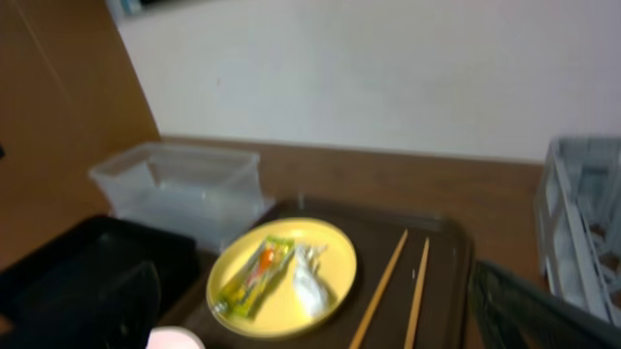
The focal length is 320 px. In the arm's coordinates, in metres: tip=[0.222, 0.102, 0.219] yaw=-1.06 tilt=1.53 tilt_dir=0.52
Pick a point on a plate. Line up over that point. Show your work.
Plate: at (281, 320)
Where the gripper would land: below the image
Offset right in the image ≈ -0.074 m
Offset up in the image ≈ 0.163 m
Image right, in the arm's axes = (cos(yaw), sin(yaw)) = (cos(-1.06), sin(-1.06)) = (0.489, -0.872)
Image up, in the arm's axes = (-sin(yaw), cos(yaw)) = (0.872, 0.489)
Move = offset right * image right + offset up * image up = -0.074 * (0.489, -0.872) + 0.163 * (0.872, 0.489) = (0.106, 0.144) m
Goal = tip + move = (0.222, 0.102) + (0.106, 0.144) = (0.328, 0.246) m
Length of the move = sqrt(0.106^2 + 0.144^2) = 0.179 m
Lined up before moving (within 0.02 m)? 0.179 >= 0.02, so no
